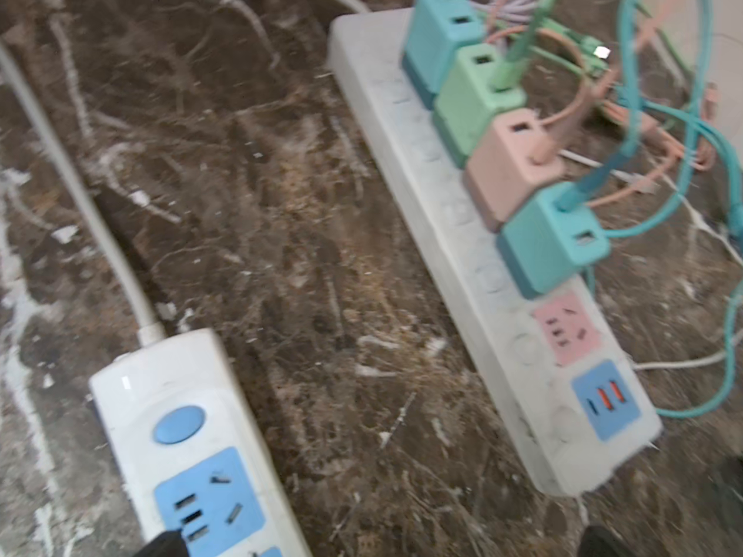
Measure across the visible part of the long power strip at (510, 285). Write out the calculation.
Actual size ≈ 29.7 cm
Edge pixels: (370, 13), (609, 476)
Size in pixels = √((609 − 370)² + (476 − 13)²) = 521 px
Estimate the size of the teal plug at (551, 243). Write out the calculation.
Actual size ≈ 4.1 cm
Edge pixels: (526, 202), (571, 276)
Size in pixels = √((571 − 526)² + (276 − 202)²) = 87 px
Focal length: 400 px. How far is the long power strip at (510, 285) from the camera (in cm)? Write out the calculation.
Depth = focal length × actual size ÷ size in pixels = 400 × 29.7 ÷ 521 = 22.8 cm
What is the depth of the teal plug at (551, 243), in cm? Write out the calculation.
Depth = focal length × actual size ÷ size in pixels = 400 × 4.1 ÷ 87 = 18.9 cm
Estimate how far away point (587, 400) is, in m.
0.216
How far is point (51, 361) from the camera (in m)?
0.184
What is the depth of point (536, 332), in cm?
22.0
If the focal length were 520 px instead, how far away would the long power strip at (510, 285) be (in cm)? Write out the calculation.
Depth = focal length × actual size ÷ size in pixels = 520 × 29.7 ÷ 521 = 29.6 cm
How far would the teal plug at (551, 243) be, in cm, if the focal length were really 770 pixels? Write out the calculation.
Depth = focal length × actual size ÷ size in pixels = 770 × 4.1 ÷ 87 = 36.3 cm
